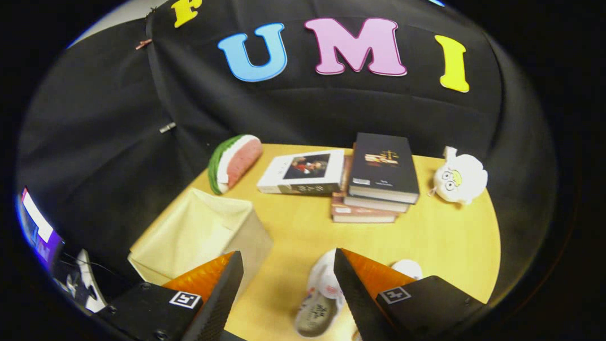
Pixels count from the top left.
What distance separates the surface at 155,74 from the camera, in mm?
674 mm from the camera.
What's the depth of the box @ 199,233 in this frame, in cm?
Looks like 40.6 cm.
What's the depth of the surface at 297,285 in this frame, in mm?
It's about 316 mm away.
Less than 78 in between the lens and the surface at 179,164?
yep
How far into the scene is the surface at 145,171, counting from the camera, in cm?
Its depth is about 74.8 cm.
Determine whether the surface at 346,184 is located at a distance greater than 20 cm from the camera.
yep
